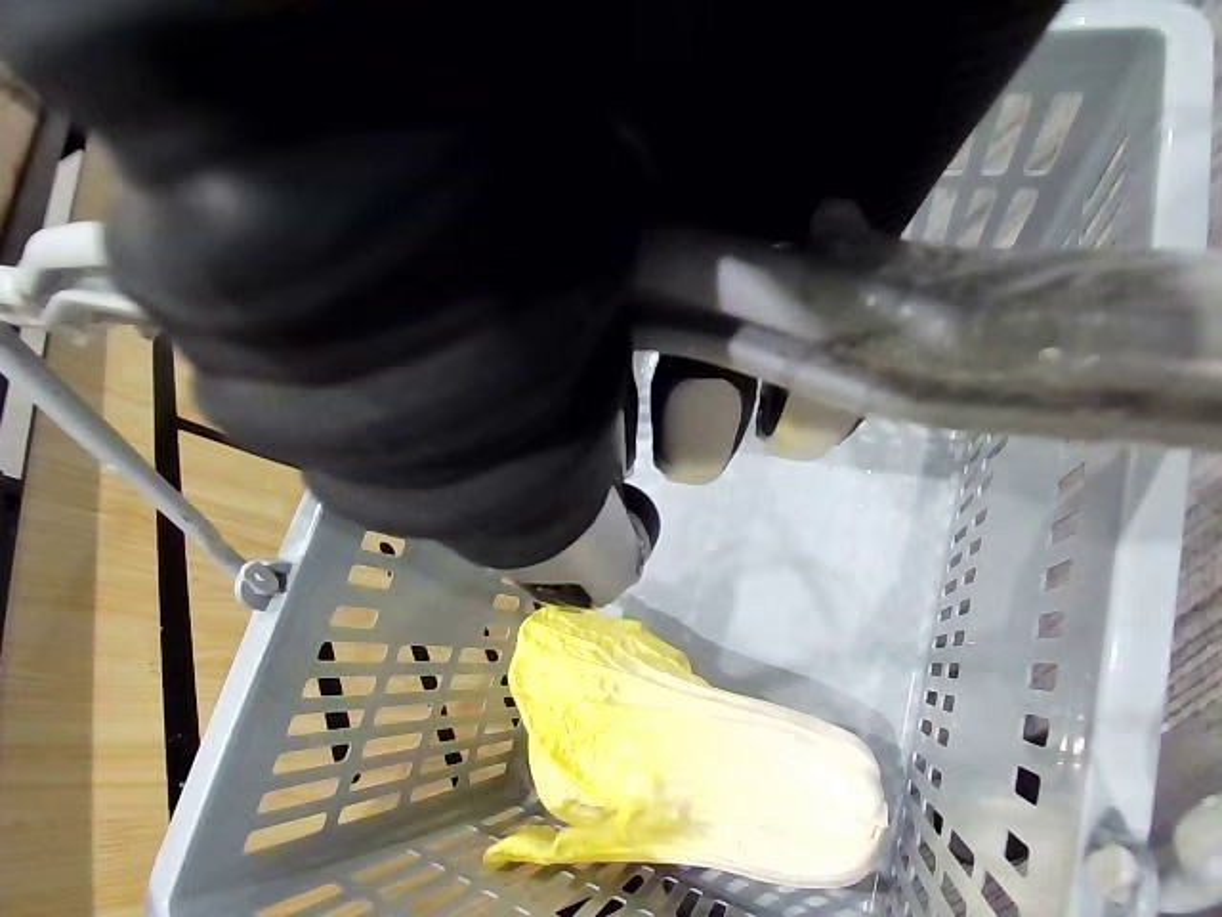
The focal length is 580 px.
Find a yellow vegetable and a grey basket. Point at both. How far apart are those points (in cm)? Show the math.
Yellow vegetable: at (659, 765), depth ≈ 29.7 cm
Grey basket: at (337, 749), depth ≈ 25.3 cm
Difference across the image ≈ 14.9 cm
Depth difference = 29.7 − 25.3 = 4.4 cm
Straight-line distance = √(difference across the image² + depth difference²) = √(14.9² + 4.4²) = 15.5 cm
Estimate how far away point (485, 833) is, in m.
0.308
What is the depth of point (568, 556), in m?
0.090
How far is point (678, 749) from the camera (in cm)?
29.5
